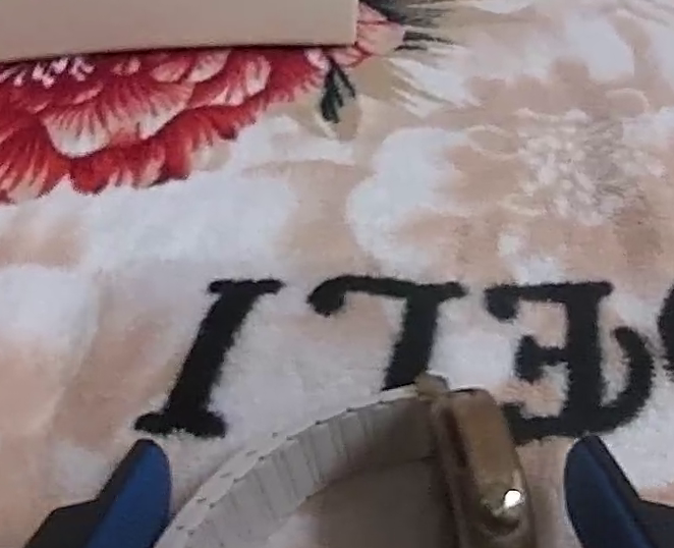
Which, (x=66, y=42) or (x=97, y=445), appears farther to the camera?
(x=66, y=42)

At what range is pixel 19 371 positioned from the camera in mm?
141

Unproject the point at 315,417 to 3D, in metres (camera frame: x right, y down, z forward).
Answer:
(-0.004, 0.028, 0.120)

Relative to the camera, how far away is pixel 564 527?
116 mm

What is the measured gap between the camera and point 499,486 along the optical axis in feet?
0.296

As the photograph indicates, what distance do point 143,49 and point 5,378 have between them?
0.156 m

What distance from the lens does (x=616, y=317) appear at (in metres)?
0.153

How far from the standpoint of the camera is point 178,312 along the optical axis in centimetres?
15.5

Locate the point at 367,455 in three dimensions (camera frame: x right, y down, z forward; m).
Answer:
(0.006, 0.037, 0.124)

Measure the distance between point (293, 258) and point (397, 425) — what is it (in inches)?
2.42

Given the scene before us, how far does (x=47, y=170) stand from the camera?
0.633ft

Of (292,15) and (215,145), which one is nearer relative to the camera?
(215,145)

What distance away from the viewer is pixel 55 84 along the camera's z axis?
0.230 meters

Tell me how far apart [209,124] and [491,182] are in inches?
3.80

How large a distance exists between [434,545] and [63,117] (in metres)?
0.191

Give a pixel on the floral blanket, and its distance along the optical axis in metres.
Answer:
[567, 176], 0.190 metres

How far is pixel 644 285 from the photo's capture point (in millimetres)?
158

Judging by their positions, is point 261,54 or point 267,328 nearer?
point 267,328
